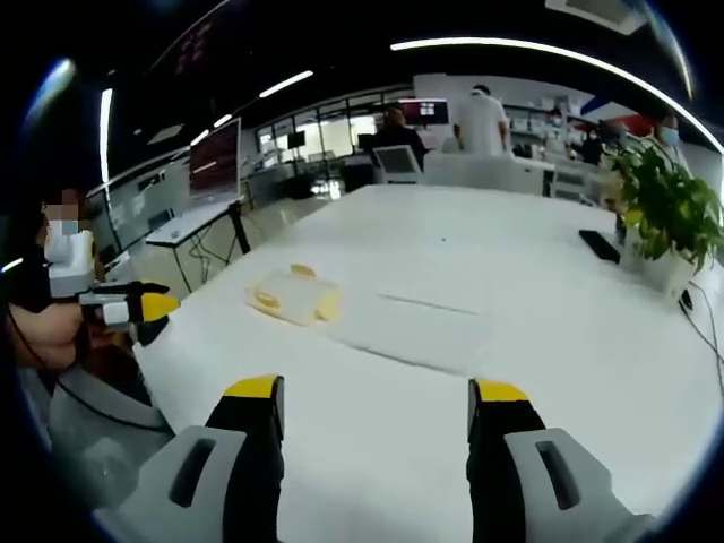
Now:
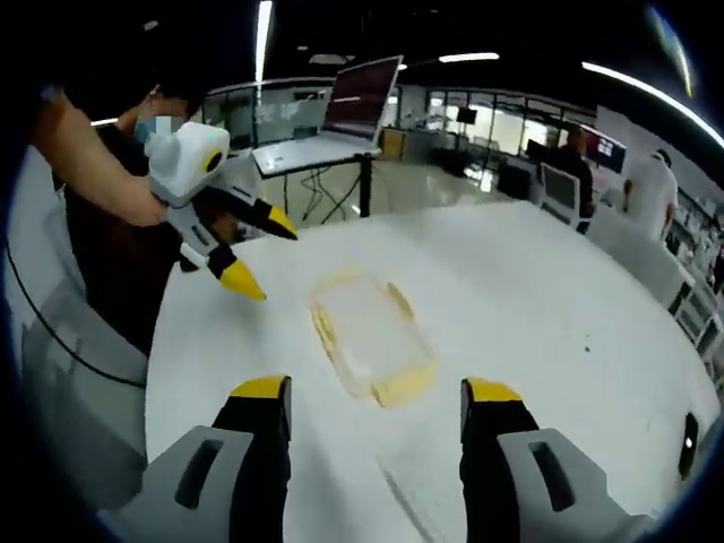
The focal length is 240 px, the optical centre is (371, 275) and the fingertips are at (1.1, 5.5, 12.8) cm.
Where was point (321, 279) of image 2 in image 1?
[247, 287]
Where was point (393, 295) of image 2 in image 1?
[297, 272]
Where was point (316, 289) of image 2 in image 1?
[247, 294]
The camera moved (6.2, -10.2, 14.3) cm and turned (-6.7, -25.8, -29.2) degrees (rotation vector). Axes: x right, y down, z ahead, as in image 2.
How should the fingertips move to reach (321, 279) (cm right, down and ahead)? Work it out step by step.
Match in image 1: (247, 287)
Lens distortion: too large to triangulate
Depth ≈ 35.4 cm
Right of the camera ≈ -7.5 cm
Down from the camera ≈ 0.7 cm
From the fingertips = (right, down, depth) - fingertips = (-7.5, 0.7, 35.4) - (1.1, 5.5, 12.8) = (-8.6, -4.8, 22.6) cm
Between the fingers? no
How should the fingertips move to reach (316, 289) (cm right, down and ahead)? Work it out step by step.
Match in image 1: (247, 294)
Lens distortion: too large to triangulate
Depth ≈ 33.7 cm
Right of the camera ≈ -7.9 cm
Down from the camera ≈ 2.0 cm
From the fingertips = (right, down, depth) - fingertips = (-7.9, 2.0, 33.7) - (1.1, 5.5, 12.8) = (-9.0, -3.5, 20.9) cm
Between the fingers? no
